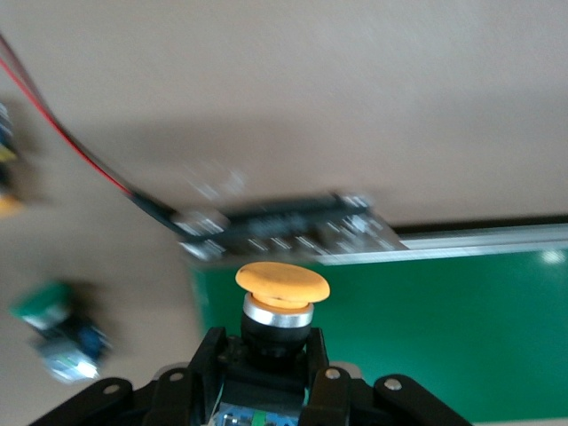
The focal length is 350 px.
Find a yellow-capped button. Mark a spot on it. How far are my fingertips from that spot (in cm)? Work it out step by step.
Where the fingertips would meet: at (265, 346), depth ~ 16.4 cm
Yellow-capped button: at (285, 286), depth ~ 13.2 cm
Forward = object depth - fingertip depth = 13.2 - 16.4 = -3.2 cm
Right of the fingertips ~ 1.0 cm
Down from the fingertips ~ -3.6 cm
Total distance = sqrt(forward**2 + right**2 + down**2) = sqrt((-3.2)**2 + 1.0**2 + (-3.6)**2) = 4.9 cm
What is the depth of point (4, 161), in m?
0.245
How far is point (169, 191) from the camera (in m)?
0.259
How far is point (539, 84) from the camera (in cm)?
24.1
